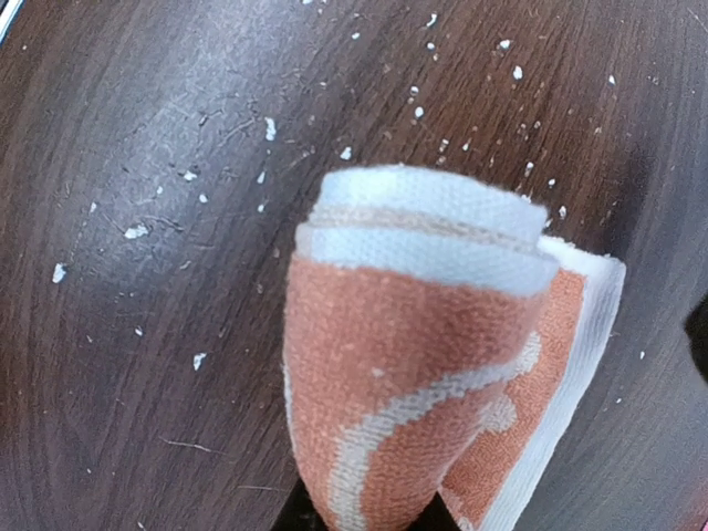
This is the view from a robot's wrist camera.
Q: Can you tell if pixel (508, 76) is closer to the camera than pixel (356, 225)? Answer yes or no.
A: no
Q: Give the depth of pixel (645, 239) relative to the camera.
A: 4.5 in
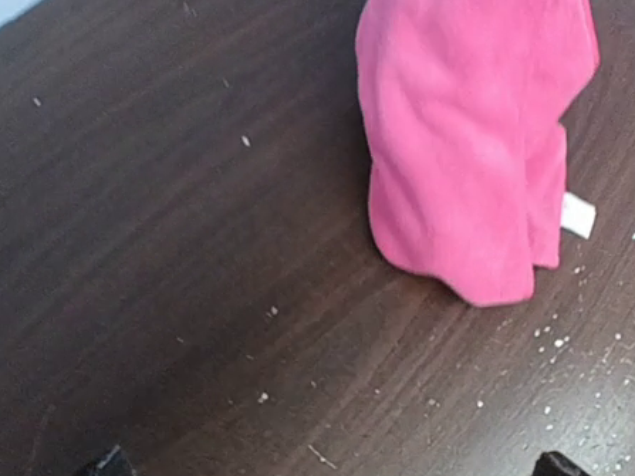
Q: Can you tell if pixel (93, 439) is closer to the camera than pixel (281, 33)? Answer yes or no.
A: yes
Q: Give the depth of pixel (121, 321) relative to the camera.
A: 10.1 in
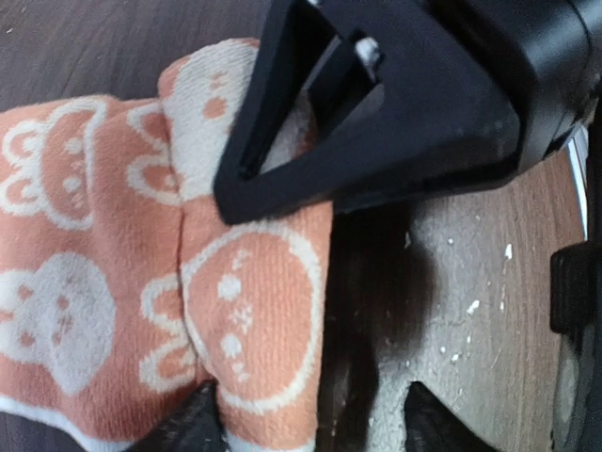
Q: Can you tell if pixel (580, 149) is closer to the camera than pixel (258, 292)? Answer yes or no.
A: no
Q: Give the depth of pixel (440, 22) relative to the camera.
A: 1.4 in
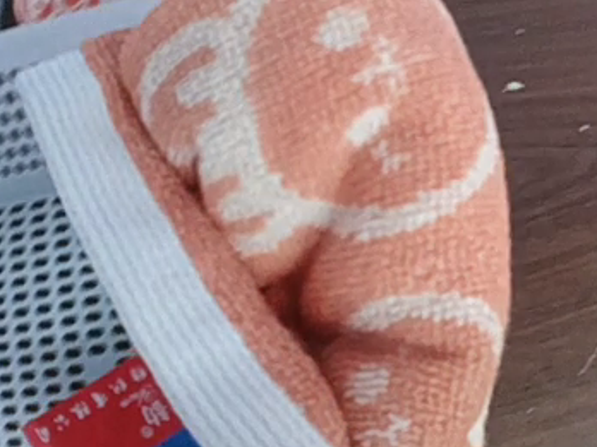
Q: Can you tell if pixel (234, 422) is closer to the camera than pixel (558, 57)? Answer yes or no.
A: yes
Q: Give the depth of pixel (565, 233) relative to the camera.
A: 12.8 in
